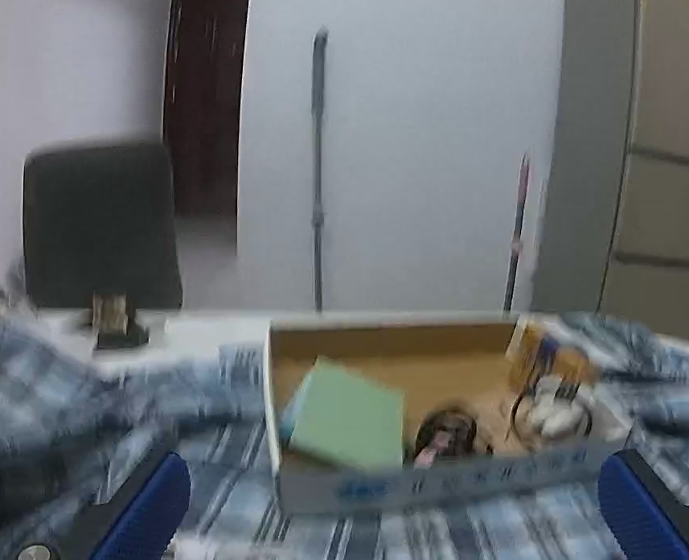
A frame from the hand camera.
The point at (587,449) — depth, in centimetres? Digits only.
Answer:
28.5
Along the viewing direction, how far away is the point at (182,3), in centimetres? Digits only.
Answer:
361.1
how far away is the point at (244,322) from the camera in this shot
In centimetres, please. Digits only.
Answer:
54.0
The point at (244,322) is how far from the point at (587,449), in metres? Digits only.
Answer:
0.378
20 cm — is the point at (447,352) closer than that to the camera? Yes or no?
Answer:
No
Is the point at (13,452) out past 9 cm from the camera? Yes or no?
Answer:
Yes
